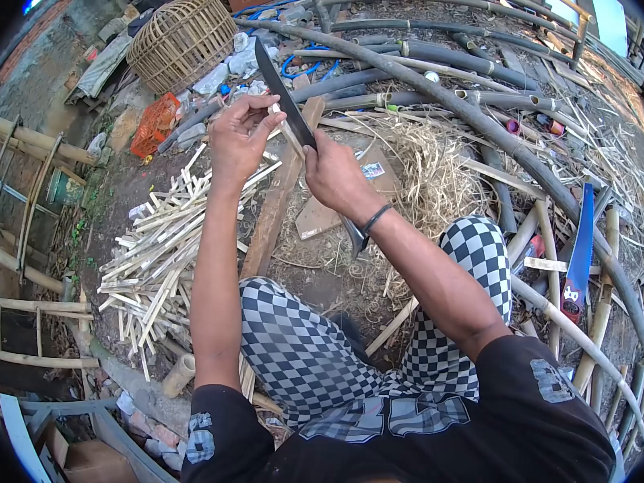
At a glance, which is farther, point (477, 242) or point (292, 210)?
point (292, 210)

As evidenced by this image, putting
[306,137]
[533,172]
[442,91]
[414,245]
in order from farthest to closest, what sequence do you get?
1. [442,91]
2. [533,172]
3. [306,137]
4. [414,245]

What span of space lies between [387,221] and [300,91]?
971 millimetres

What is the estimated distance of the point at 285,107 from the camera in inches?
13.49

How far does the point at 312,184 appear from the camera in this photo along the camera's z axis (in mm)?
315

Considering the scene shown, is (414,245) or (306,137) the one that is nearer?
(414,245)

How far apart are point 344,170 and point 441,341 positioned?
310mm

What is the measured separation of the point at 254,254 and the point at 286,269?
113 millimetres

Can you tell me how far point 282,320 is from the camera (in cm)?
37.5

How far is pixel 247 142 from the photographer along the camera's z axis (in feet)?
0.94

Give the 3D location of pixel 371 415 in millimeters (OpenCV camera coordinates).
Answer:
(68, 248, 285)

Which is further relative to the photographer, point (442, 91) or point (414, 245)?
point (442, 91)

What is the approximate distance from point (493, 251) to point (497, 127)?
1.891 ft

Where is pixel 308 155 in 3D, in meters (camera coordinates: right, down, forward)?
(-0.019, -0.122, 0.337)

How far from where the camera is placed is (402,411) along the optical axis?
0.787 ft

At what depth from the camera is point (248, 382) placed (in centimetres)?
66.8

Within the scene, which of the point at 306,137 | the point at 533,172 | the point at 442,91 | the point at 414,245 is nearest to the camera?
the point at 414,245

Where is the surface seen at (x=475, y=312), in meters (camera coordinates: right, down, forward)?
(0.189, 0.088, 0.254)

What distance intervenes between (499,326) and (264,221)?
707 mm

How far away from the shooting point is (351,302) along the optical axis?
70.5 cm

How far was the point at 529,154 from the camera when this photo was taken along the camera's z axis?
0.54m

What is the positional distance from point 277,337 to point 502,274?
36.5 centimetres

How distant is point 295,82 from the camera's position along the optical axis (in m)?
1.03
